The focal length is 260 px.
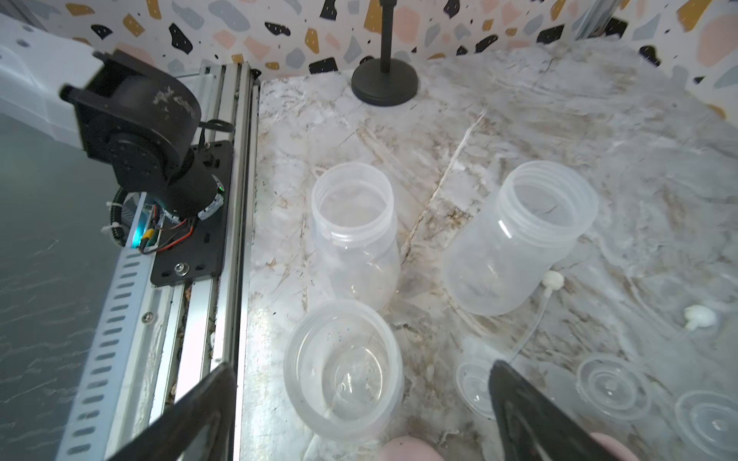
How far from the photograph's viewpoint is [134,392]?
0.23 metres

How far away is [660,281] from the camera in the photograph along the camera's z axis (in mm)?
269

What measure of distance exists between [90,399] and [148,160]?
0.20m

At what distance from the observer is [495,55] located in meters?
0.49

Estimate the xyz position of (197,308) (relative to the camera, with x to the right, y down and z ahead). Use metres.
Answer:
(-0.171, 0.076, 0.266)

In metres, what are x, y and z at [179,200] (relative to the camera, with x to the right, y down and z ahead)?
(-0.198, -0.029, 0.278)

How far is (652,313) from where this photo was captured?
0.25 m

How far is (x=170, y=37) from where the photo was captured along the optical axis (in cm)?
44.7

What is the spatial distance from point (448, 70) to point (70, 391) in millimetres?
631

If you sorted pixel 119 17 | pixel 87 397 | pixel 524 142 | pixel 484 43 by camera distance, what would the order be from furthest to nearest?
pixel 484 43 → pixel 119 17 → pixel 524 142 → pixel 87 397

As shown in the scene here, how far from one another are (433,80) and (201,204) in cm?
41.2

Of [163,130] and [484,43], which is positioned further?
[484,43]

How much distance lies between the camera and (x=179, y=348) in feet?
0.83

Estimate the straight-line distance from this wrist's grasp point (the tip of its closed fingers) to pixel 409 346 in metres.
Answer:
0.16

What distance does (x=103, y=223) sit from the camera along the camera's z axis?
316mm

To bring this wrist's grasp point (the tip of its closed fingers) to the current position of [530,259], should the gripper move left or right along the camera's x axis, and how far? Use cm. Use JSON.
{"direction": "right", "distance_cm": 10.9}

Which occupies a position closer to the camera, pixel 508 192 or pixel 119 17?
pixel 508 192

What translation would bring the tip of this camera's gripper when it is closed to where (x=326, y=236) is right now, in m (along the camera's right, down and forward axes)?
(-0.023, -0.046, 0.065)

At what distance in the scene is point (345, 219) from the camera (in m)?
0.17

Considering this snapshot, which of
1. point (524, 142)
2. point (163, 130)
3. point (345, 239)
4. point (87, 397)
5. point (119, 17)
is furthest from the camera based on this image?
point (119, 17)

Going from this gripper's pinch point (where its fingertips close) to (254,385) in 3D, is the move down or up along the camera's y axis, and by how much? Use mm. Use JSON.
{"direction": "down", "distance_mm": 80}

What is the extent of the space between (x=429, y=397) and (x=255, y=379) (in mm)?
156

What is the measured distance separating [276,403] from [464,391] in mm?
164

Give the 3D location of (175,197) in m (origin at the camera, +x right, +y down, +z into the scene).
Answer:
(-0.200, -0.031, 0.274)

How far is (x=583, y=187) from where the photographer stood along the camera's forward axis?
159 millimetres

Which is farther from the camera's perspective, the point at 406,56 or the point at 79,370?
the point at 406,56

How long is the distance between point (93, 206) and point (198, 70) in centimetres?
30.1
